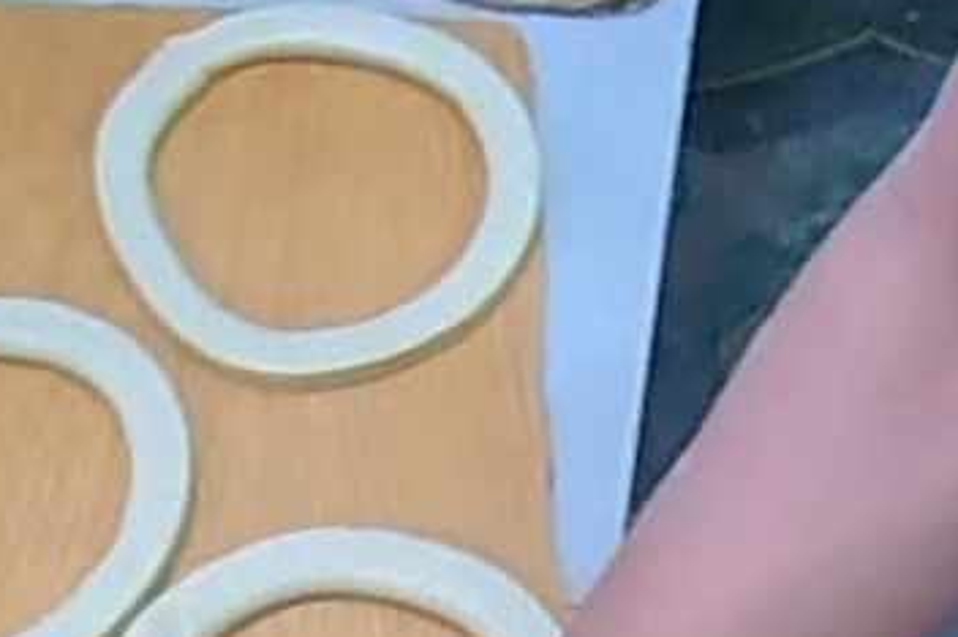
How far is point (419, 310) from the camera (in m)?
0.668
